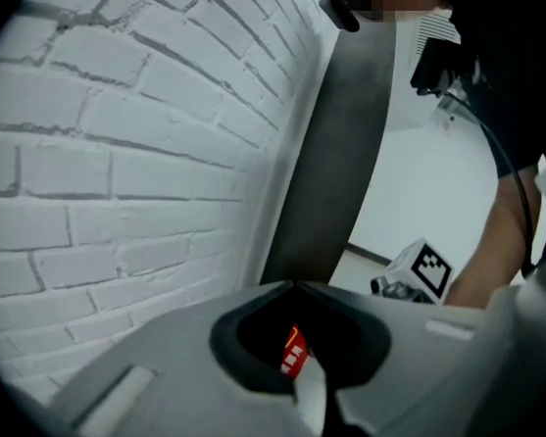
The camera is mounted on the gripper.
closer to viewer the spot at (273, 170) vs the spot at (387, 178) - The spot at (273, 170).
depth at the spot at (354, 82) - 27.7 centimeters.
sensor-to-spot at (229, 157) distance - 25.4 centimeters.
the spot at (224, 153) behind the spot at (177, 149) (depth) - 6.5 centimeters.
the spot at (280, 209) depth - 41.9 centimeters.
